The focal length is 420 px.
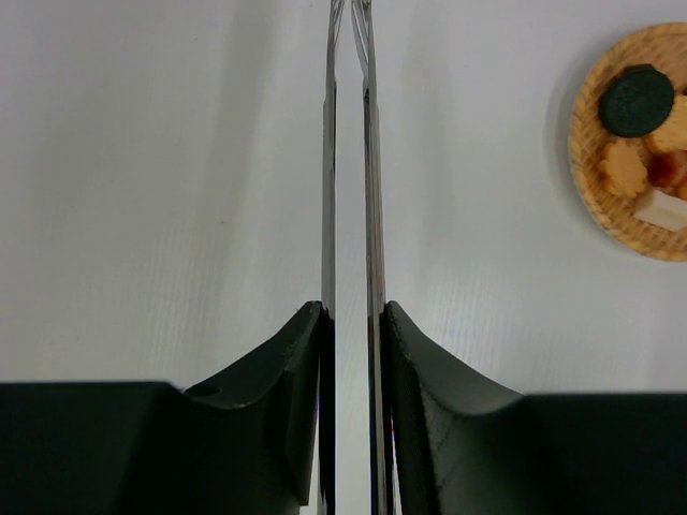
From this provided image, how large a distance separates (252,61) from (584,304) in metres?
0.314

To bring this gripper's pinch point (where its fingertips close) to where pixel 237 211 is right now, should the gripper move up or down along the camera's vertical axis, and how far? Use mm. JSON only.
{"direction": "up", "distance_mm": 53}

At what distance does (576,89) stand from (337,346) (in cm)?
27.3

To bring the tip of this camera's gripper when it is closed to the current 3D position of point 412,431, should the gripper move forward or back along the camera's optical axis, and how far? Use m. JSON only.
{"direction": "back", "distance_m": 0.086}

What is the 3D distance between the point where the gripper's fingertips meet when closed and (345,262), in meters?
0.163

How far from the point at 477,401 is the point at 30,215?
1.143 ft

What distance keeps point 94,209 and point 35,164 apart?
5.1cm

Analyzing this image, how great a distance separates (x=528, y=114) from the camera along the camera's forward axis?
0.322 m

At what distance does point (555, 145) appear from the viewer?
0.325m

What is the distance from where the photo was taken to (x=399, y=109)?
314mm

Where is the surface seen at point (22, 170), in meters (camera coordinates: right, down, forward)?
(-0.229, -0.062, 0.291)

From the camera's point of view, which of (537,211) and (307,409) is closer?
(307,409)

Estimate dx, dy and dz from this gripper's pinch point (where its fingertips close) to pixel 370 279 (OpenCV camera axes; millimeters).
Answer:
(15, -3, 165)

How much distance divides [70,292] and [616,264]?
1.356 ft

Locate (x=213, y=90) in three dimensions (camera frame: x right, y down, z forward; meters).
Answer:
(-0.098, -0.121, 0.301)

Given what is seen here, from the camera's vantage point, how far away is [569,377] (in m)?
0.329

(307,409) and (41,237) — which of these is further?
(41,237)

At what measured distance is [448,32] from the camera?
1.038 ft

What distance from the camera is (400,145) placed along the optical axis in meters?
0.314

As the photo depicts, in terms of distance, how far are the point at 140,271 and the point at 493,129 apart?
0.283 meters

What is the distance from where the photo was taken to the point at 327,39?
308 millimetres

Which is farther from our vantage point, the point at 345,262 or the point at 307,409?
the point at 345,262

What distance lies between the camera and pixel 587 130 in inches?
12.14

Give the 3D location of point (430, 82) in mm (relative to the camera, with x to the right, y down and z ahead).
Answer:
(62, -133, 315)

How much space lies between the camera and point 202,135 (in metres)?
0.301
